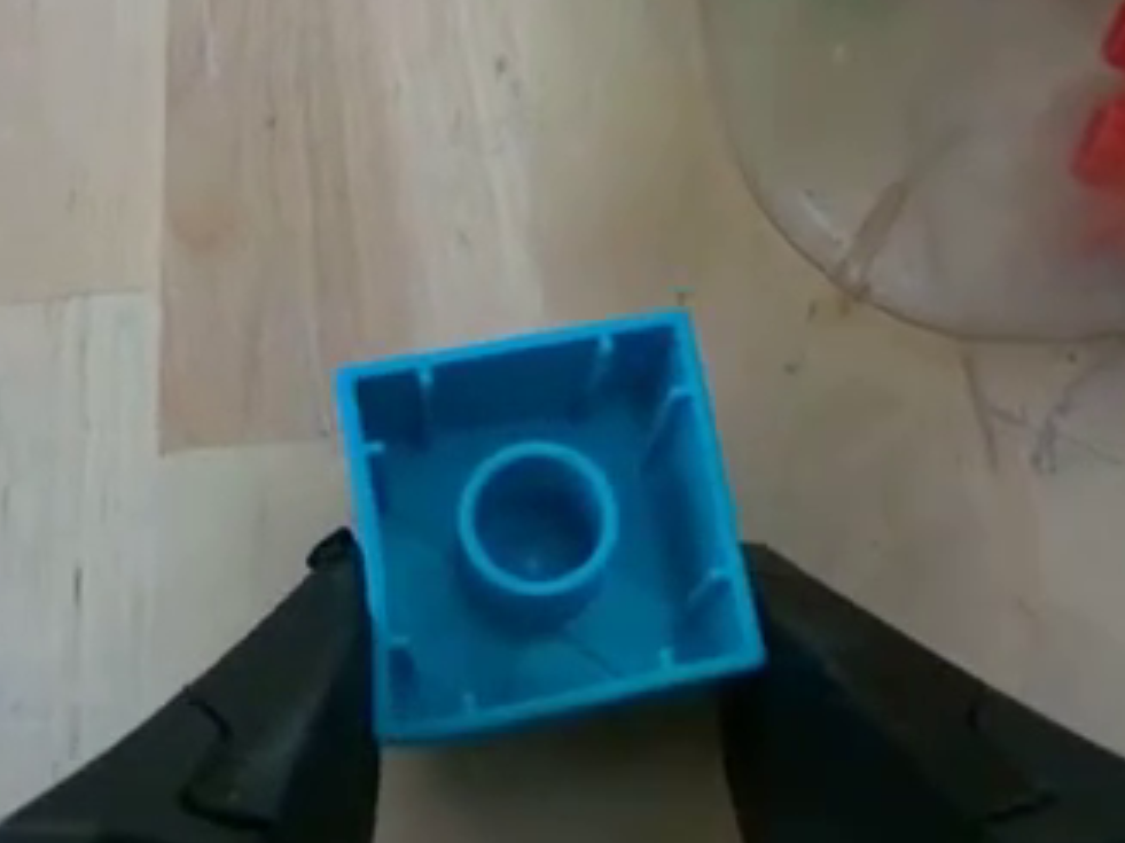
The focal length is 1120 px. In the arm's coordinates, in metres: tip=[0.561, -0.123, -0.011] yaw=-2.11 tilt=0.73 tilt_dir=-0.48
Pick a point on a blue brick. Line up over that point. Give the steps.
Blue brick: at (541, 528)
Spot straight below the gripper: (553, 593)
Error right in the image ≈ -0.001 m
Error up in the image ≈ 0.003 m
Image right, in the arm's axes = (cos(yaw), sin(yaw)) = (cos(-2.11), sin(-2.11)) = (-0.513, -0.858)
Image up, in the arm's axes = (-sin(yaw), cos(yaw)) = (0.858, -0.513)
Move = error right × image right + error up × image up = -0.001 × (-0.513, -0.858) + 0.003 × (0.858, -0.513) = (0.003, -0.001) m
Goal = tip + move = (0.561, -0.123) + (0.003, -0.001) = (0.564, -0.124) m
Length of the move = √(0.003² + (-0.001)²) = 0.003 m
Lined up before the move (within 0.02 m)? 0.003 < 0.02, so yes
